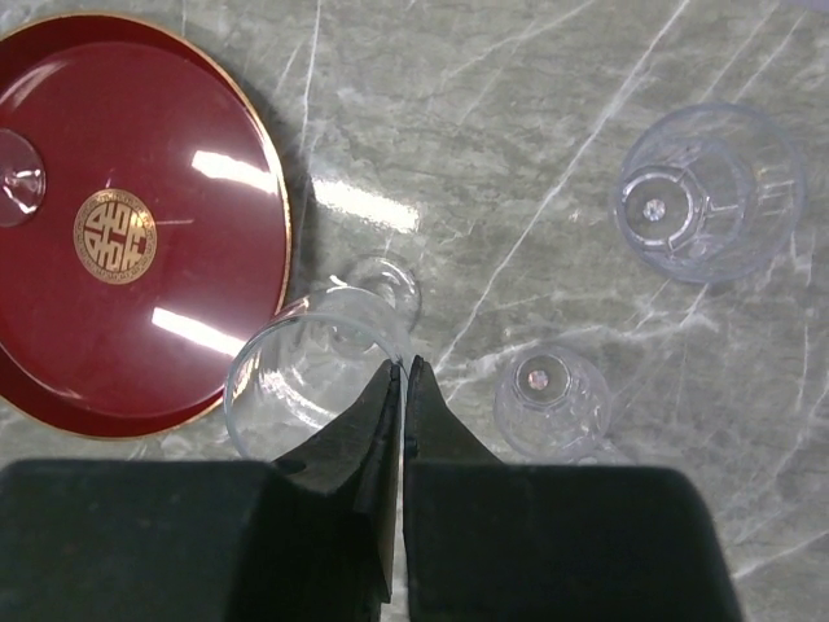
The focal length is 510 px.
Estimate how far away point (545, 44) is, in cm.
32.5
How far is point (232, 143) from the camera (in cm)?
35.9
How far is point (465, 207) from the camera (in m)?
0.34
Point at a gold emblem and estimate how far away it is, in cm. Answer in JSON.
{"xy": [117, 240], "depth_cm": 38.1}
